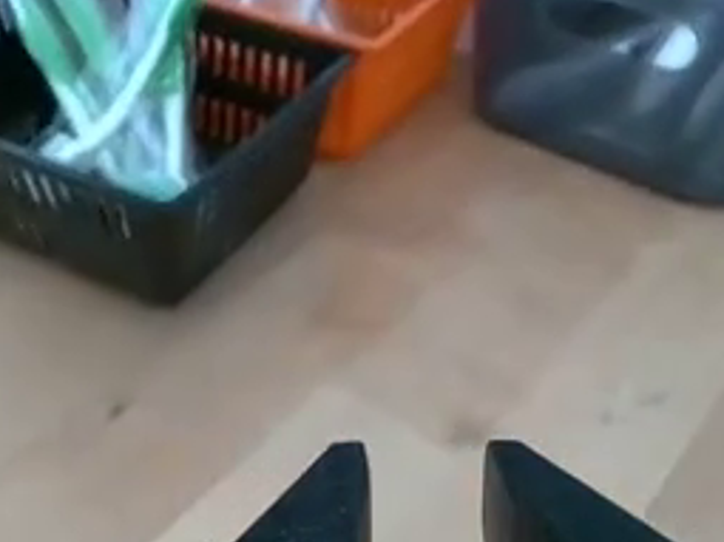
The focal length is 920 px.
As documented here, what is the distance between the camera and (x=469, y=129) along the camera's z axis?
390 mm

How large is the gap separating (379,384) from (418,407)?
0.014 meters

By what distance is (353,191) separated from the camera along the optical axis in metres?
0.350

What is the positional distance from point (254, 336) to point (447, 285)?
0.226 ft

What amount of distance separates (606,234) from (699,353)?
63 mm

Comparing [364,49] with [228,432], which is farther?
[364,49]

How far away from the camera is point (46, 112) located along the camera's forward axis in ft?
1.255

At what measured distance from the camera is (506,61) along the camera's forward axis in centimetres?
36.6

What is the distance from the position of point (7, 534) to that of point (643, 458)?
0.171 meters

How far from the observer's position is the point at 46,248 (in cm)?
29.9

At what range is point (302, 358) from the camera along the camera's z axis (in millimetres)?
281

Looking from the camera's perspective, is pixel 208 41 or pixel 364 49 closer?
pixel 364 49

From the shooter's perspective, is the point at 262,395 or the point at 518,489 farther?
the point at 262,395

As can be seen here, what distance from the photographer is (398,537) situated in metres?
0.232

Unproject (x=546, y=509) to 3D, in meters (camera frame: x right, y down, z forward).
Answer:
(0.017, 0.022, 0.085)

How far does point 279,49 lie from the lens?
32.9 centimetres

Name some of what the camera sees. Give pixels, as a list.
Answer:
- black bin (86,166)

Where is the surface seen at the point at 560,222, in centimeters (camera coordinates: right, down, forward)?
(7.3, -1.7, 34.2)
